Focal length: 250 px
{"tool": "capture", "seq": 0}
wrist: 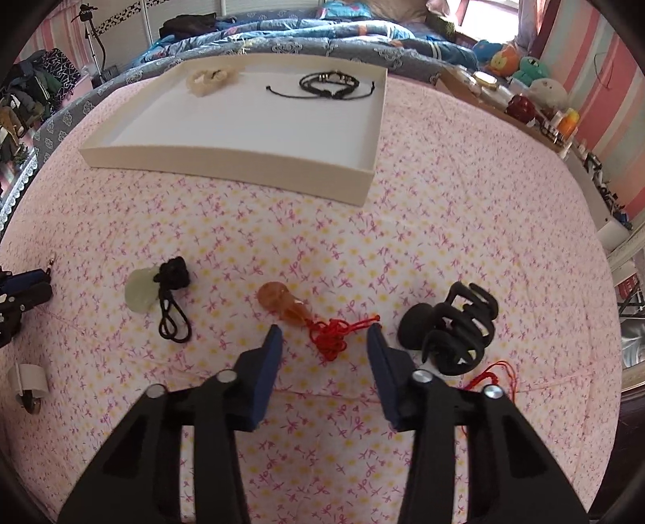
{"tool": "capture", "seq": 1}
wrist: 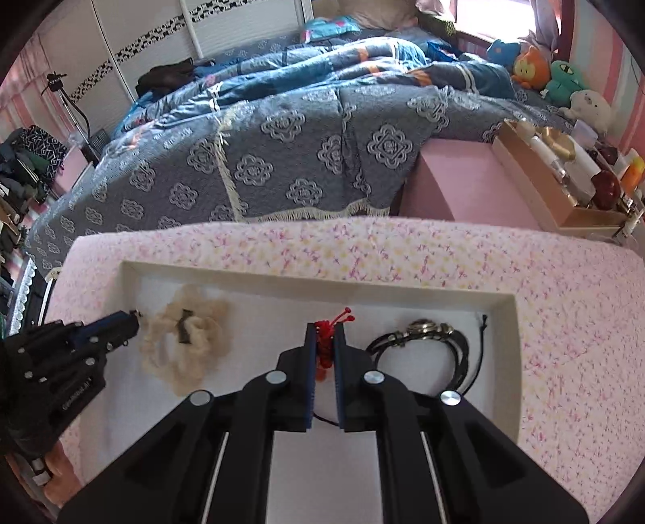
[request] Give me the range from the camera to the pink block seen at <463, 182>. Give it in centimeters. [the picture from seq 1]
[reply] 34.6 cm
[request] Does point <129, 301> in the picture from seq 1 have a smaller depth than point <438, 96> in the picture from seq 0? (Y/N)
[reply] Y
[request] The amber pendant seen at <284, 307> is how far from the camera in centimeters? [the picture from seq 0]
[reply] 13.7 cm
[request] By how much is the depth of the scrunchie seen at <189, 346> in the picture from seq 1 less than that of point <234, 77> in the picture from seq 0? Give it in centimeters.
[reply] 9.6 cm
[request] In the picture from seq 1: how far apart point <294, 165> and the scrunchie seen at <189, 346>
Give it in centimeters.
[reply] 40.9 cm
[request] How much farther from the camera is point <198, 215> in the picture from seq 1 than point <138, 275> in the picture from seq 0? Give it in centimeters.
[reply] 42.0 cm
